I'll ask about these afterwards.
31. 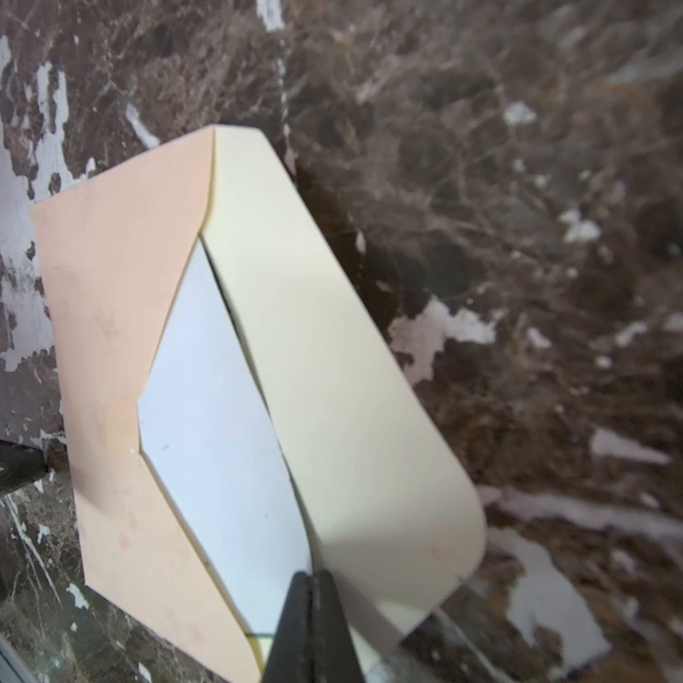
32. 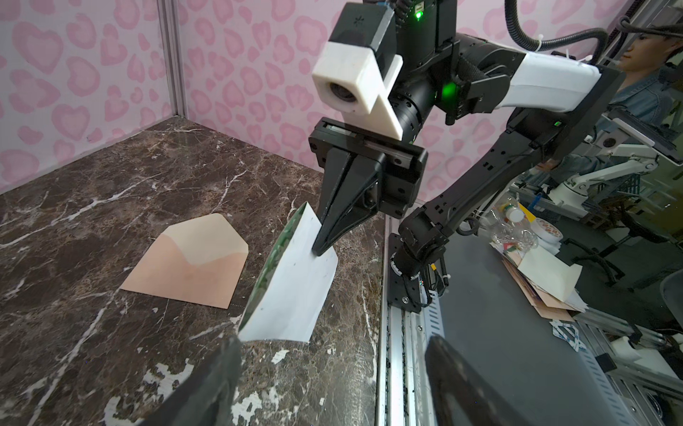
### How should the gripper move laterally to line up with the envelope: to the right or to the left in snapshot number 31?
left

